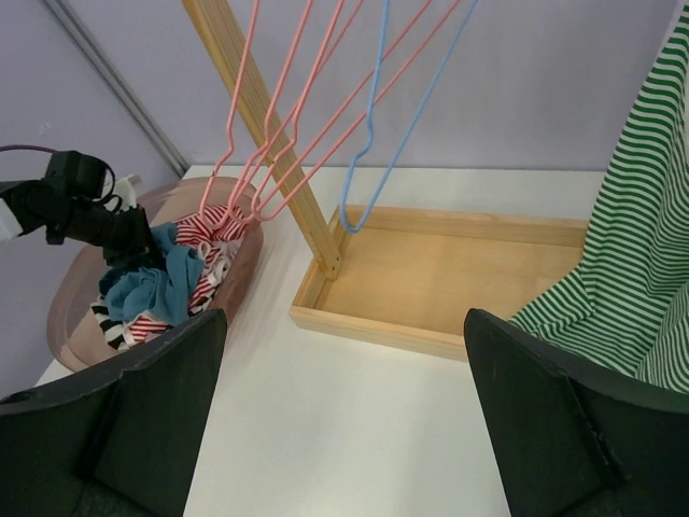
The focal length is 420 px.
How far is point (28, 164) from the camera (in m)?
0.788
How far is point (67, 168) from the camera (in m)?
0.591
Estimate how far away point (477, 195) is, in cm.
77.6
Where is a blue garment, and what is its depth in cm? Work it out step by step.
Position in the image: (152, 290)
Edge pixels: (122, 320), (193, 250)
Apparent size = √((193 − 122)² + (320 − 250)²) = 100 px
Actual size ≈ 15.8 cm
Distance = focal length × actual size / apparent size = 420 × 15.8 / 100 = 66.4 cm
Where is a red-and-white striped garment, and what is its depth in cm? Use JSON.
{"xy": [195, 234], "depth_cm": 76.9}
